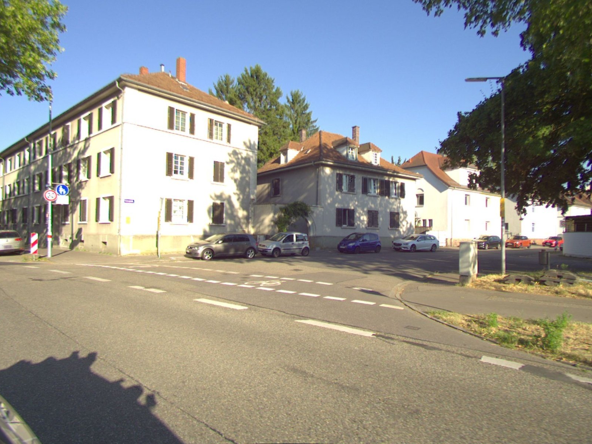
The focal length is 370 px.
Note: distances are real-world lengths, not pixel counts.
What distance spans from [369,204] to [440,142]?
1971 centimetres

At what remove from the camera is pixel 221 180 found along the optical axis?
85.6 feet

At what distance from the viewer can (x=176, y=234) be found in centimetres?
2342

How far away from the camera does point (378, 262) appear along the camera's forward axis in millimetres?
17859

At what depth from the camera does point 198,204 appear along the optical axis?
24.7m

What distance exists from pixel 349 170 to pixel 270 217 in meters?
9.11

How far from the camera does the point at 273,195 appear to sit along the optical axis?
116 feet

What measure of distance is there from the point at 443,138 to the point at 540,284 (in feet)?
20.2

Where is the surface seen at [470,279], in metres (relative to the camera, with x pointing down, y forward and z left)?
(1.66, 10.96, -5.17)

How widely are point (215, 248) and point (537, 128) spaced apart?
50.9 ft

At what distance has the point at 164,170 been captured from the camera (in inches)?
901

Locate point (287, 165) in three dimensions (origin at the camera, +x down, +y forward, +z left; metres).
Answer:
(-4.86, 32.46, 0.73)

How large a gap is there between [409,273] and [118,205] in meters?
16.2

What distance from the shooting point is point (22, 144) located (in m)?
36.3

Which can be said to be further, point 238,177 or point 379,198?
point 379,198

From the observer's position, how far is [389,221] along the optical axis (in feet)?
115

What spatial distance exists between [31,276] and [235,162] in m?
17.1

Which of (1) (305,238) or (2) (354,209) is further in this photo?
(2) (354,209)

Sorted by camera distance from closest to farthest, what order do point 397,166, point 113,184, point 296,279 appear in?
point 296,279, point 113,184, point 397,166

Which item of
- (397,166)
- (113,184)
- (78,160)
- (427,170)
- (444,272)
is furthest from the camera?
(427,170)

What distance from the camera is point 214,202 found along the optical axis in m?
25.6

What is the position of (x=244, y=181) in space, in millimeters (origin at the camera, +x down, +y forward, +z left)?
(-2976, 27739, 3838)

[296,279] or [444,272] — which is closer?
[296,279]
